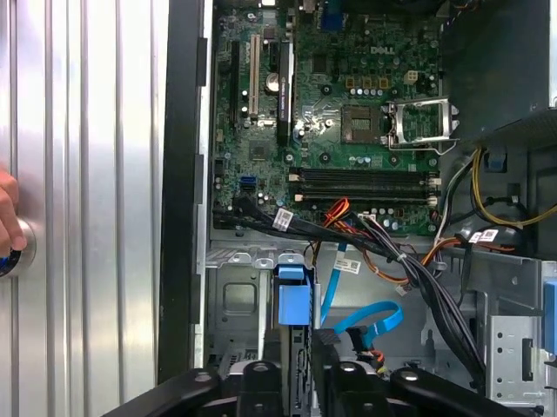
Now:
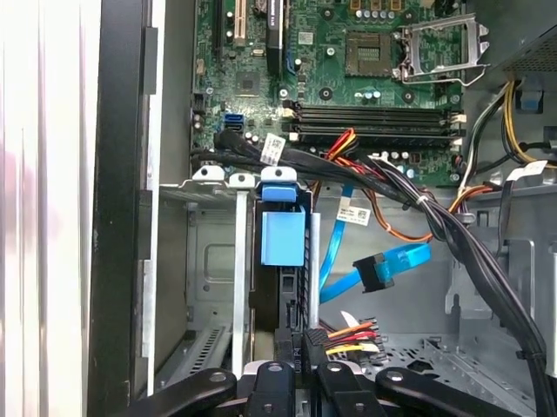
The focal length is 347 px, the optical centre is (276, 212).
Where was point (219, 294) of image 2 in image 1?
[235, 325]
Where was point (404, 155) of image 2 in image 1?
[389, 211]
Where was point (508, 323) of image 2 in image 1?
[463, 360]
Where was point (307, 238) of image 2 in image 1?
[311, 303]
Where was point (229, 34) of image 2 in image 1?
[244, 109]
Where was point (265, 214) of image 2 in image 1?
[281, 287]
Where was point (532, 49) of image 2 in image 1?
[489, 135]
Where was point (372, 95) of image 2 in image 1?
[364, 160]
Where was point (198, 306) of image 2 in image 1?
[218, 334]
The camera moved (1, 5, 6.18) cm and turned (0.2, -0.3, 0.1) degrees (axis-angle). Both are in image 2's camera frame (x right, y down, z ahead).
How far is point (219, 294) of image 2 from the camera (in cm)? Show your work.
Same point in image 1: (235, 325)
Lens distortion: small
Corrected for the turn = (235, 325) rotated by (-0.2, 0.3, -0.1) degrees = (237, 326)
Disparity in y = 326 − 294 = 32 px
Pixels from centre = 326 − 212 = 114 px
Depth = (focal length × move down − pixels from centre × move ahead) ÷ disparity = (347 × 5 − 114 × 6.18) ÷ 32 = (1735 − 704.52) ÷ 32 = 1030.48 ÷ 32 = 32.2 cm
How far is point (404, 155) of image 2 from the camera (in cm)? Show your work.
Same point in image 1: (389, 211)
Lens distortion: small
Corrected for the turn = (389, 211) rotated by (-0.2, 0.3, -0.1) degrees = (391, 212)
Disparity in y = 212 − 155 = 57 px
Pixels from centre = 212 − 212 = 0 px
Depth = (focal length × move down − pixels from centre × move ahead) ÷ disparity = (347 × 5 − 0 × 6.18) ÷ 57 = (1735 − 0) ÷ 57 = 1735 ÷ 57 = 30.4 cm
